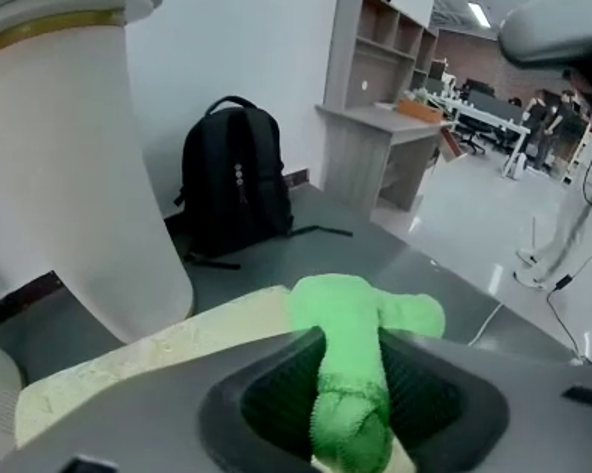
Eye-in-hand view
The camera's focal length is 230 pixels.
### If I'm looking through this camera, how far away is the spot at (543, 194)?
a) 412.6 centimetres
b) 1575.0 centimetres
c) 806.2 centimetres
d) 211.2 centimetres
d)

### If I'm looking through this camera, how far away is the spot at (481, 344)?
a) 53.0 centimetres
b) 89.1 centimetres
a)

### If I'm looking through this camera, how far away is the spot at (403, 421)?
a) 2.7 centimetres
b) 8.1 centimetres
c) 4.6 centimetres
b)

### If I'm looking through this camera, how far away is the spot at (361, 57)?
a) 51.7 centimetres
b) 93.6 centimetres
b)

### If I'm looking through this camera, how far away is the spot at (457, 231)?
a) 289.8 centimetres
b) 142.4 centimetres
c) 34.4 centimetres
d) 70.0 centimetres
b)

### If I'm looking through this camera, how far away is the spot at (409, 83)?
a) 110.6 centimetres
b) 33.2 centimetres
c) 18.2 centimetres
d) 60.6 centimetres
a)

